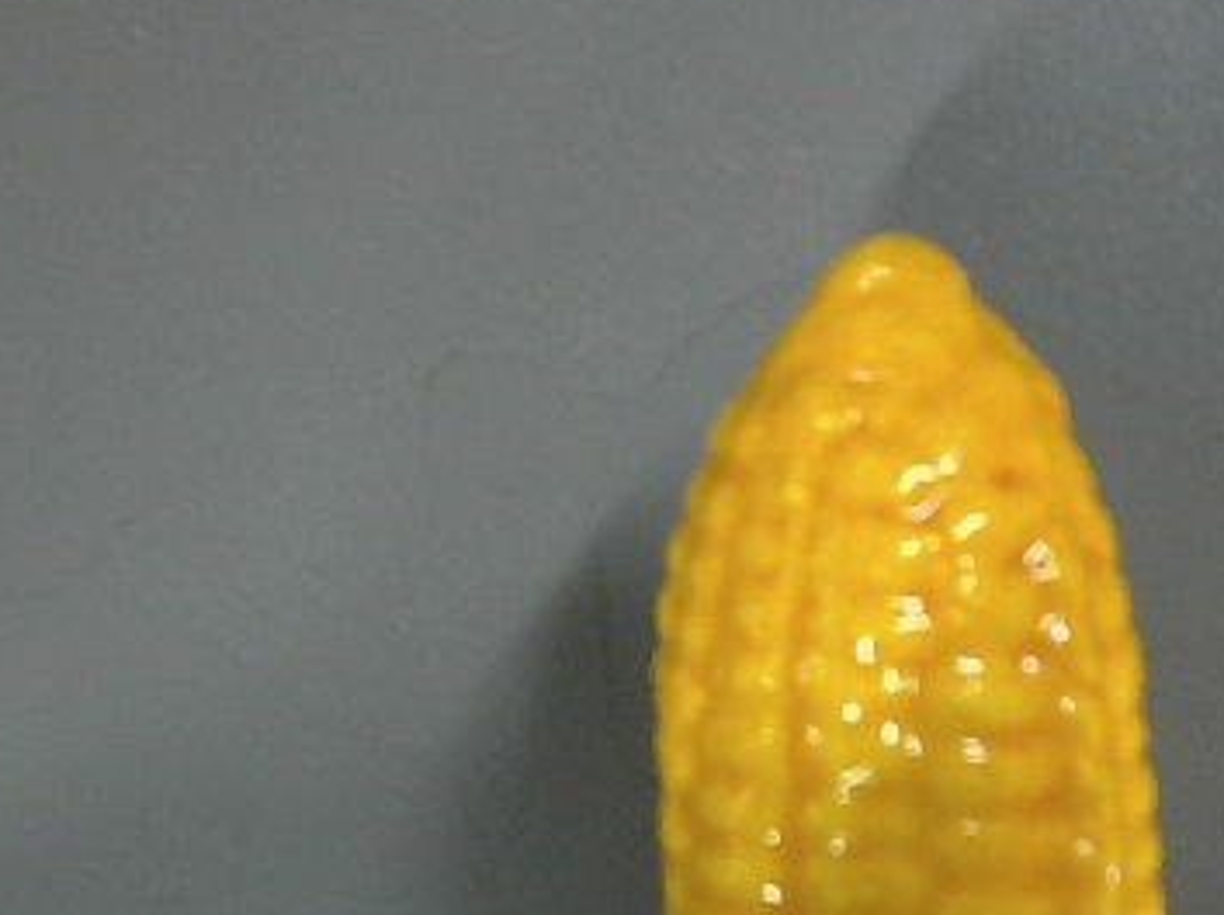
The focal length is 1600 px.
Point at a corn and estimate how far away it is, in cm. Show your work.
Pixel: (910, 847)
Edge pixels: (663, 795), (1152, 781)
Size in the image = √((1152 − 663)² + (795 − 781)²) = 489 px
Physical size ≈ 4.0 cm
Depth = focal length × physical size / size in the image = 1600 × 4.0 / 489 = 13.1 cm
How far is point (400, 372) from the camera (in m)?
0.184
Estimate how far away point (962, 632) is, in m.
0.125
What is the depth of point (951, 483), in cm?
12.8
